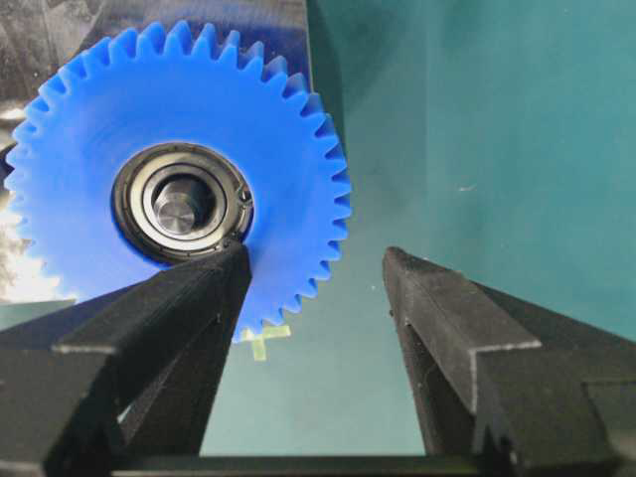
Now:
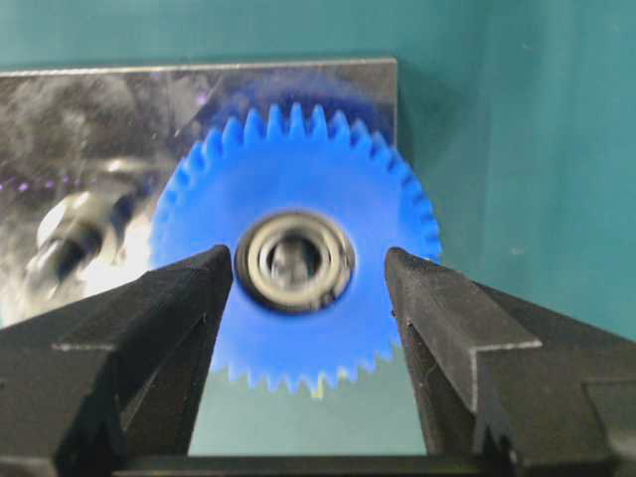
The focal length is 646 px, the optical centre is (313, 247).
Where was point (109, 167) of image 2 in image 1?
out of view
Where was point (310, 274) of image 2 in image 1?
[203, 218]
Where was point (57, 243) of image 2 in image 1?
out of view
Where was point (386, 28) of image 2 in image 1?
out of view
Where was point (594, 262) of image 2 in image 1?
[550, 197]
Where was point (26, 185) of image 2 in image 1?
out of view
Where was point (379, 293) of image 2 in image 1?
[285, 236]
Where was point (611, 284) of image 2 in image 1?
[570, 220]
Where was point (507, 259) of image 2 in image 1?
[453, 198]
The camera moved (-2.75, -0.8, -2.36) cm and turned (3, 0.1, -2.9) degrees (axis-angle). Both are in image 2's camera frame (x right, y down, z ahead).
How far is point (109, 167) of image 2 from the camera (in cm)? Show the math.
Same point in image 1: out of view, so can't triangulate
Depth ≈ 22.5 cm
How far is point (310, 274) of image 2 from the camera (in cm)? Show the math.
Same point in image 1: (203, 218)
Lens distortion: small
Corrected for the turn = (203, 218) rotated by (-3, -0.1, 2.9) degrees = (203, 246)
Parallax in x = 203 - 310 = -107 px
Pixels from centre = 203 - 313 = -110 px
Depth = (focal length × move right - pixels from centre × move ahead) / parallax = (646 × (-2.75) - (-110) × (-2.36)) / (-107) = (-1776.5 - 259.6) / (-107) = -2036.1 / (-107) = 19.0 cm
